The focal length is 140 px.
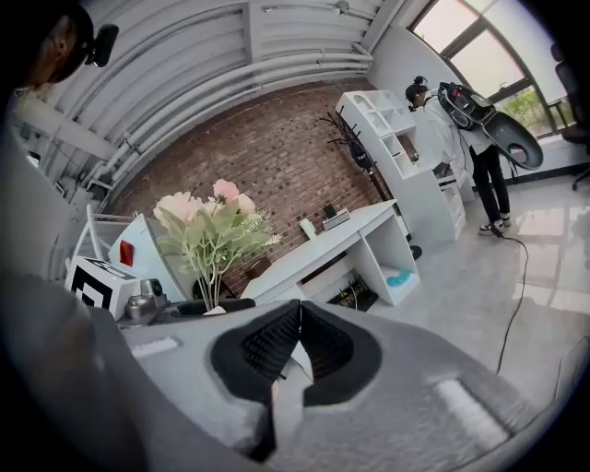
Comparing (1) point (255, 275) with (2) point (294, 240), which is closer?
(1) point (255, 275)

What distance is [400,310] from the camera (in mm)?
831

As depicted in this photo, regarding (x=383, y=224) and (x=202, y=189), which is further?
(x=202, y=189)

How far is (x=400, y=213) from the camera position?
4.881 ft

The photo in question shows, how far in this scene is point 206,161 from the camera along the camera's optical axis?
1.210 metres

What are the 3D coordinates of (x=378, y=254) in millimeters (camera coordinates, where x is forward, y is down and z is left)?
(1295, 222, -828)

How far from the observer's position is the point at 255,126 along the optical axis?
1.284 m

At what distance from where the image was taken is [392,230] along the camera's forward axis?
0.957 meters

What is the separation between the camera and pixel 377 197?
4.888 ft

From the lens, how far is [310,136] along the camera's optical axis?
1.373m

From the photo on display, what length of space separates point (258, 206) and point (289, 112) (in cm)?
119.6

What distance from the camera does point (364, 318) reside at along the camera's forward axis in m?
0.070

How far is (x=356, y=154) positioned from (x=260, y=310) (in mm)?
1451

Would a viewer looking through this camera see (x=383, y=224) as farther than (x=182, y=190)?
No

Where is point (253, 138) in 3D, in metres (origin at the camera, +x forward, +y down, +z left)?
(1.283, -1.002, 0.456)

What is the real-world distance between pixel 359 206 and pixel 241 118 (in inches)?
65.52

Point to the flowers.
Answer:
(207,230)

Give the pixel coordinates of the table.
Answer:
(341,234)

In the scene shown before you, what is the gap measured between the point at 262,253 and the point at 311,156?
1128 mm
